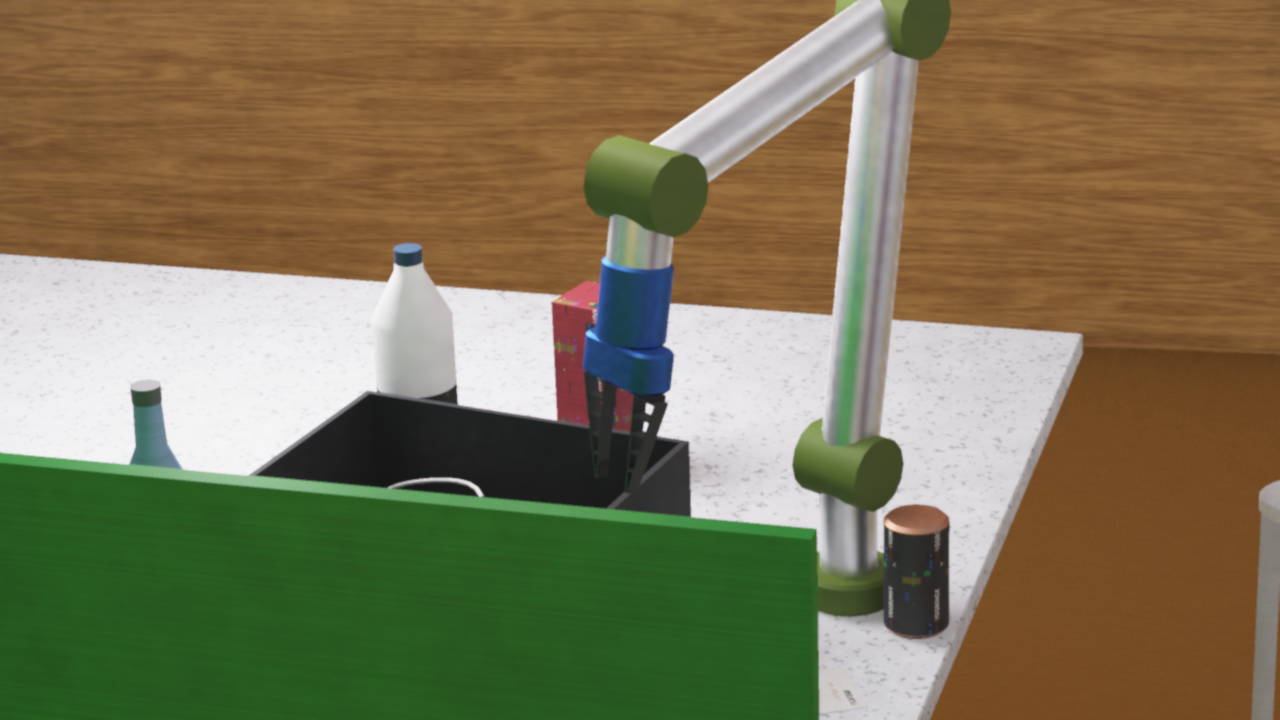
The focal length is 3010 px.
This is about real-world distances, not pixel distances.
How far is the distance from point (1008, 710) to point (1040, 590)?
393 millimetres

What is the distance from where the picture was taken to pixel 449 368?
3258 mm

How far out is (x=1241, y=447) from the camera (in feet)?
17.000

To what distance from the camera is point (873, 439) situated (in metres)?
3.022

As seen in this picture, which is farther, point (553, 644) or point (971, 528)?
point (971, 528)

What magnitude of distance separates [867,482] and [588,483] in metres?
0.306

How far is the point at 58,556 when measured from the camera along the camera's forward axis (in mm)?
2514

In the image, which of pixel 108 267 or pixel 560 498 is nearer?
pixel 560 498

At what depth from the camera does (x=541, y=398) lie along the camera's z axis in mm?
3635

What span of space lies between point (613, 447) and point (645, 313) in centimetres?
40.4

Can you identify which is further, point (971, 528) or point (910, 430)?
point (910, 430)

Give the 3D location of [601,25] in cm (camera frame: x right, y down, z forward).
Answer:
(-7.1, -61.9, 557.8)

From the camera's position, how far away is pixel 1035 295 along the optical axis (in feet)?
18.419

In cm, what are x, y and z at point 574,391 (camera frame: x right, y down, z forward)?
(-7.3, 3.5, 337.6)

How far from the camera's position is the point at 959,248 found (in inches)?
220.78

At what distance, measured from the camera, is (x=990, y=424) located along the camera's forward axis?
3517 millimetres

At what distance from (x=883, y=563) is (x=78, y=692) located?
0.860 meters
